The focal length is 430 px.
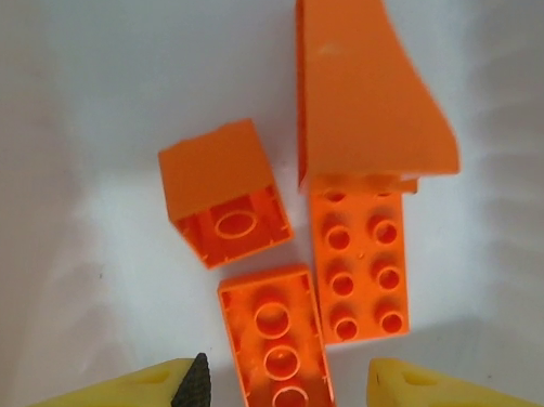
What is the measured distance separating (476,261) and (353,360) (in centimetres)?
5.9

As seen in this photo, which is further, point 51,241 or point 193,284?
point 193,284

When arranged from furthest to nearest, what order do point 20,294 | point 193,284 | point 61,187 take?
1. point 193,284
2. point 61,187
3. point 20,294

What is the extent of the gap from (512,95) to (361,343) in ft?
0.33

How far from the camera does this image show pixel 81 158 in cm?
14.0

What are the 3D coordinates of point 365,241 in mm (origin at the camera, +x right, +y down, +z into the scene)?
(32, 13, 144)

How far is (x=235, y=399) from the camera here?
15.9cm

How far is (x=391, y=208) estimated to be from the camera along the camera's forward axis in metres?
0.14

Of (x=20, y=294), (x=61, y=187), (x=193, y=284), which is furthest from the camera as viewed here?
(x=193, y=284)

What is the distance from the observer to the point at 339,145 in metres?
0.10

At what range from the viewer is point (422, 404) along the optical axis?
0.07 meters

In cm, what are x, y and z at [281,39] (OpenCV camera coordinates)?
(0.3, -5.5, 14.4)

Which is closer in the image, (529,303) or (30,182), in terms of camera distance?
(30,182)

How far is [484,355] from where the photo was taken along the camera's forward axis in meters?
0.16

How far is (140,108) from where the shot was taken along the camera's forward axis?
145 millimetres

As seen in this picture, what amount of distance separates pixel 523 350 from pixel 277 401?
8.7 centimetres

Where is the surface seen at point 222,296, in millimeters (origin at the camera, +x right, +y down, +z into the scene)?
(-16, 31, 141)

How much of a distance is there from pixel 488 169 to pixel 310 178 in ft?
0.25

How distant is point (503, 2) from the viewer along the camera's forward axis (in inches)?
5.13

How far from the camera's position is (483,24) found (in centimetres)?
13.8

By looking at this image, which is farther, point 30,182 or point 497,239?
point 497,239

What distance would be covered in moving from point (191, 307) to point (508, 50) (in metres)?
0.14

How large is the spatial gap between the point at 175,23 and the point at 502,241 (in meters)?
0.14
